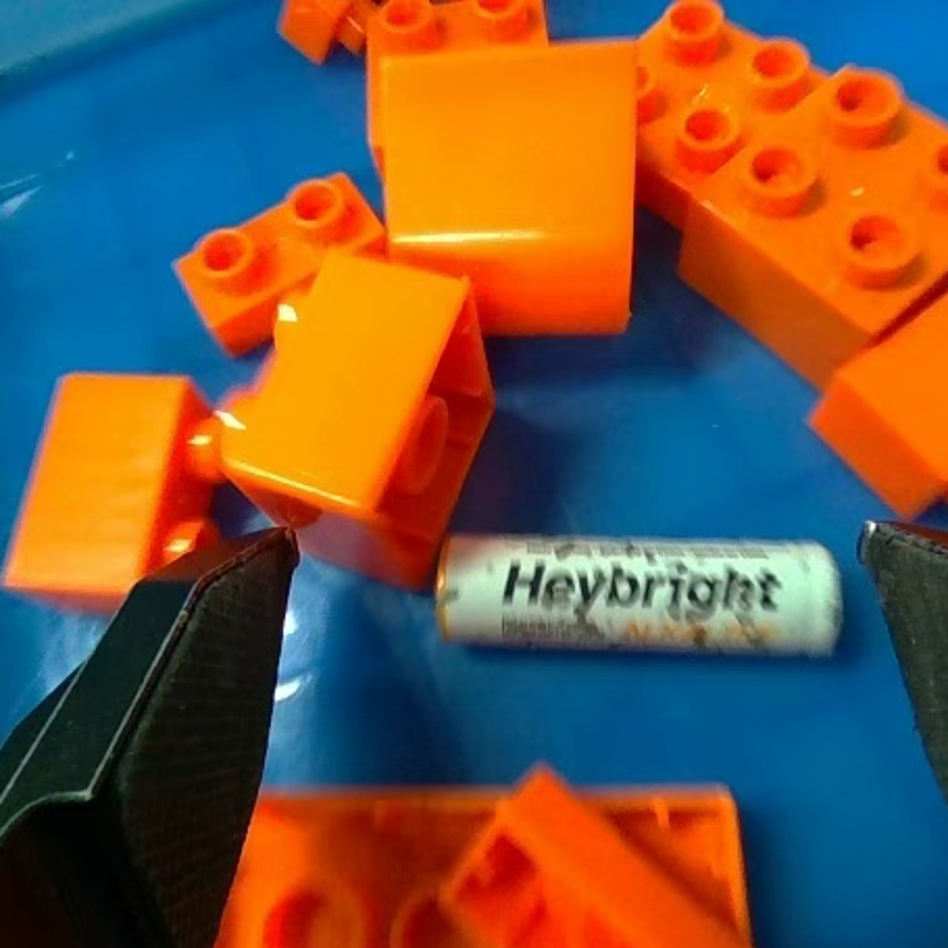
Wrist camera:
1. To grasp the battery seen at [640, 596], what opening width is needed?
1.4 cm
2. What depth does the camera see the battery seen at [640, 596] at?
10.1 cm
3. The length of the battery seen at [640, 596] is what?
5.0 cm
